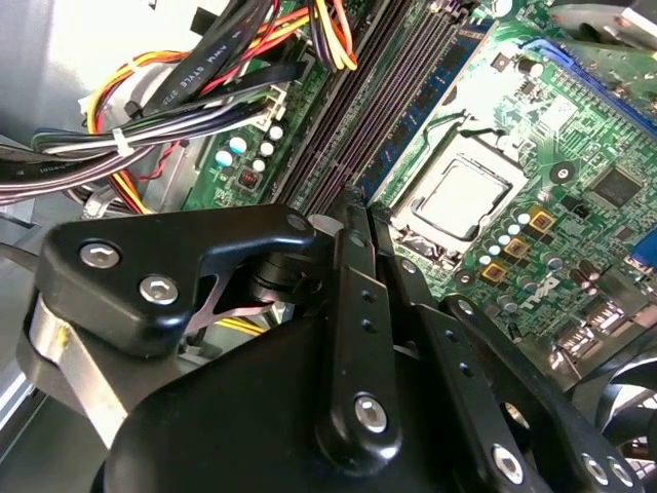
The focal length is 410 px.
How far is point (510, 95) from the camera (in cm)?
17.9
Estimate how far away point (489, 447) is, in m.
0.065
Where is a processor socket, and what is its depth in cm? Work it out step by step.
Position in the image: (468, 182)
Edges: (427, 238), (494, 148)
Apparent span = √((494 − 427)² + (238 − 148)²) = 112 px
True span ≈ 5.4 cm
Distance from the camera = focal length × true span / apparent span = 410 × 5.4 / 112 = 19.8 cm
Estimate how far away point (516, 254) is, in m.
0.218
